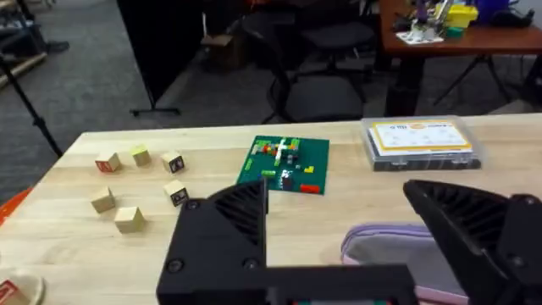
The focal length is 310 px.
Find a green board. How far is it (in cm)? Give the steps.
Location: (284, 163)
Edges: (245, 159), (327, 167)
Size in pixels = sqrt((327 - 245)**2 + (167 - 159)**2) = 82 px
Physical size ~ 16.2 cm
Depth = focal length * physical size / size in pixels = 310 * 16.2 / 82 = 61.2 cm
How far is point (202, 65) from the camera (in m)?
3.696
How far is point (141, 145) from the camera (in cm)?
65.0
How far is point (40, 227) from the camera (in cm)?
51.9
